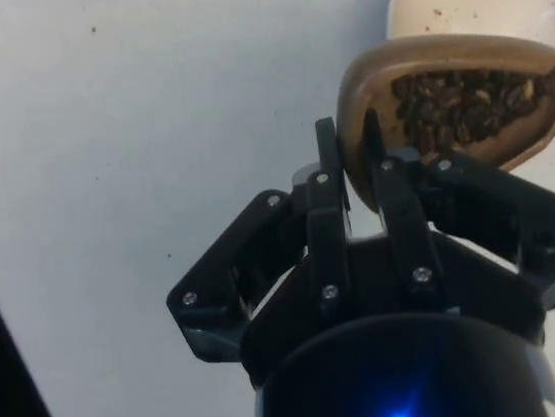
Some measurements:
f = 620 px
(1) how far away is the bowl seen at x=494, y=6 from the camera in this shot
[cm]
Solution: The bowl seen at x=494, y=6 sits about 36.8cm away.
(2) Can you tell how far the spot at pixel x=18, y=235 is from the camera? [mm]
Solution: About 525mm.
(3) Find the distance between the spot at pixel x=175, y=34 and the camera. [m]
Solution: I'd estimate 0.410m.
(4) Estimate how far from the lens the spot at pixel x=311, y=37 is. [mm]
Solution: About 397mm from the camera.
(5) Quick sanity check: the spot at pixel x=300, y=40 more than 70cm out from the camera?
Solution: no
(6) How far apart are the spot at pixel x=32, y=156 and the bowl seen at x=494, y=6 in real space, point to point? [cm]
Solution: approx 34.0cm
